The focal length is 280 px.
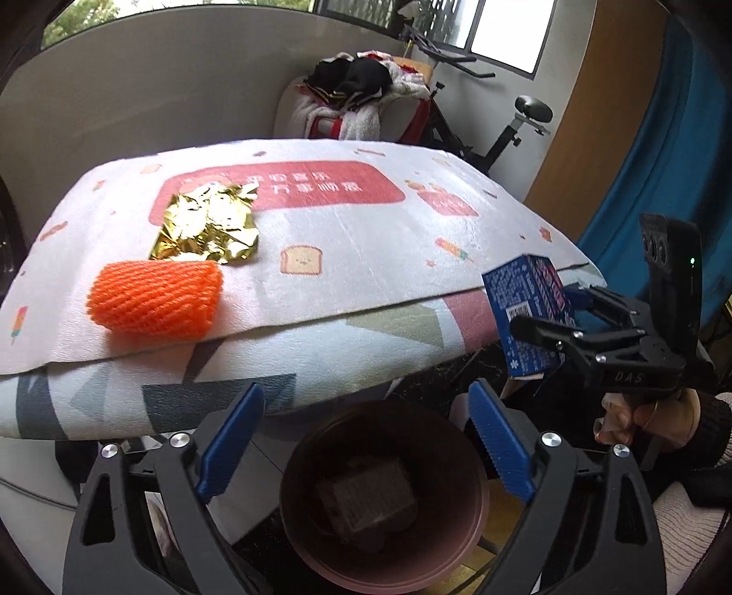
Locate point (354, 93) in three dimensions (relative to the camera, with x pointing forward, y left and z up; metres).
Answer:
(0.889, 0.037, 0.835)

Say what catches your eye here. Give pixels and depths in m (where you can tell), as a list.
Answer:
- carton (526, 311): 0.169 m
- gold foil wrapper (206, 224): 0.248 m
- table (366, 220): 0.342 m
- orange foam net (156, 298)
- pink bin (382, 499): 0.370 m
- exercise bike (503, 133): 1.095 m

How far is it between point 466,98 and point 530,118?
1.582 feet

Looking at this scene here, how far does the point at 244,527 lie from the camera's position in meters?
0.424

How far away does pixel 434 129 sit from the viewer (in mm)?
1356

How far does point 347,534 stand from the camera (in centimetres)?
32.1

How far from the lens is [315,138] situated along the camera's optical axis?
1068 millimetres

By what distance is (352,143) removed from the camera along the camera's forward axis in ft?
1.931

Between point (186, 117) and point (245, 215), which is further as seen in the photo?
point (186, 117)

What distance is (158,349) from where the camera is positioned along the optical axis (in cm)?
17.2

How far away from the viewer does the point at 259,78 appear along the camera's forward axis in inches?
35.37

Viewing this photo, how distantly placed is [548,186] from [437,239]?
2.970 feet

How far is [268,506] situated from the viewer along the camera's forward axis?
1.552 ft

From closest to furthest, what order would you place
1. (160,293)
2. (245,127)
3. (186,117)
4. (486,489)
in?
(160,293) → (486,489) → (186,117) → (245,127)

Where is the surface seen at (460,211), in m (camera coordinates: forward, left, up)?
(0.422, -0.156, 0.150)

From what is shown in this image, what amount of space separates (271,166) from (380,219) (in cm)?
22.8

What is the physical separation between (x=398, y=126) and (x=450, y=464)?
1.264 m

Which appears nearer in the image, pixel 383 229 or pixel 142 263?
pixel 142 263
